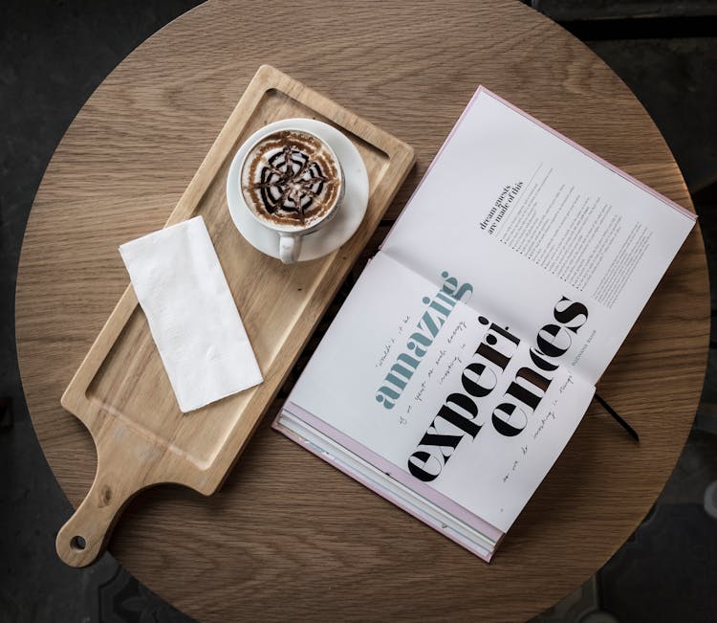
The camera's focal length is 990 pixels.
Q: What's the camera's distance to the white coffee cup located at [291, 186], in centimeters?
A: 99.1cm
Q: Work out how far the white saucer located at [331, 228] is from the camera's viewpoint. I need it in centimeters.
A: 103.5cm
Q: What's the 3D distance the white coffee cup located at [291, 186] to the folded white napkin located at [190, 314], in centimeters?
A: 18.4cm
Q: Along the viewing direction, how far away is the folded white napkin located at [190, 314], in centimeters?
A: 106.0cm
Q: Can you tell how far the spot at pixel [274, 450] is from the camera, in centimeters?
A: 107.4cm
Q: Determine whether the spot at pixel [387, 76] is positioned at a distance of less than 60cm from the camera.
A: No
